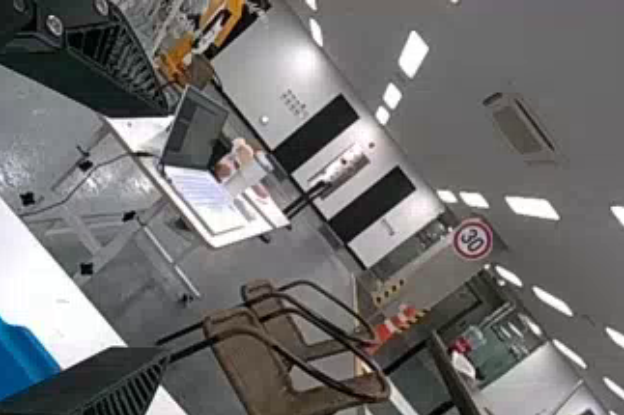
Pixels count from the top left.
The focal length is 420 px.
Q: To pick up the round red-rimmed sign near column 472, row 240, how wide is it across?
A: 439 millimeters
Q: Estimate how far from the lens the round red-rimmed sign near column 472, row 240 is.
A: 4790 millimeters
